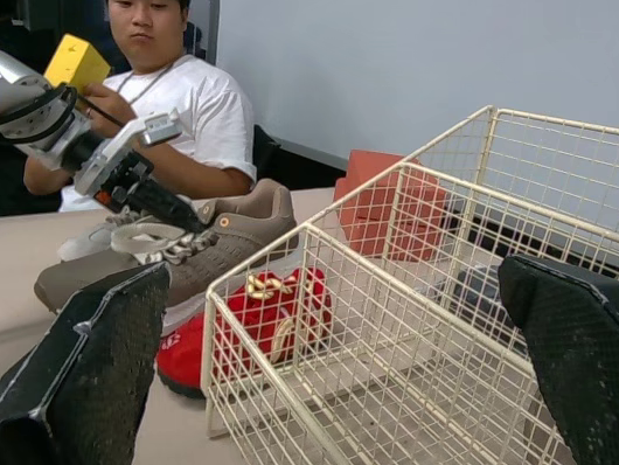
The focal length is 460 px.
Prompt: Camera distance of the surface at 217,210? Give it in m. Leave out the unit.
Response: 0.426

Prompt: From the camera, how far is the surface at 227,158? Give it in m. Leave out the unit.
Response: 0.901

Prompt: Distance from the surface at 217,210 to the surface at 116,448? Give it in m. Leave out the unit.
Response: 0.364

